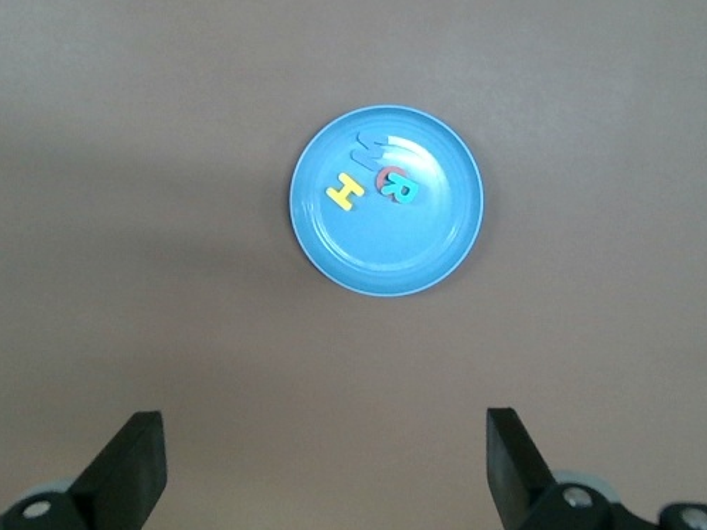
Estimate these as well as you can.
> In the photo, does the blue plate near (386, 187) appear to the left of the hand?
No.
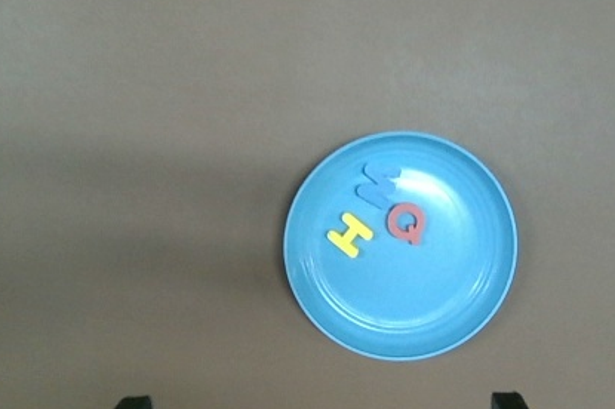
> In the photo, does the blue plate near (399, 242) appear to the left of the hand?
No.
